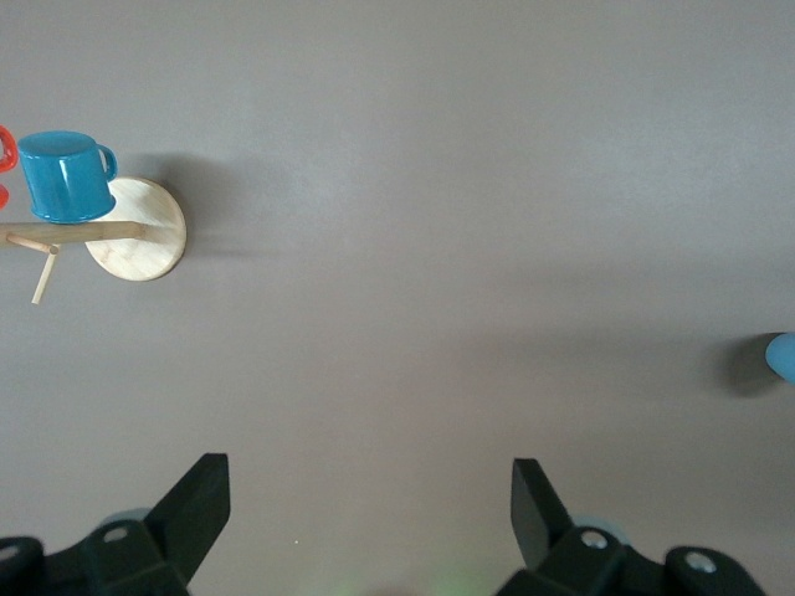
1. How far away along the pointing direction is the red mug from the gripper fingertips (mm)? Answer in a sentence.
Along where the gripper points, the separation between its tips and the red mug is 240 mm.
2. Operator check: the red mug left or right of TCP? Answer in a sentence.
To center on the red mug, the arm must translate left.
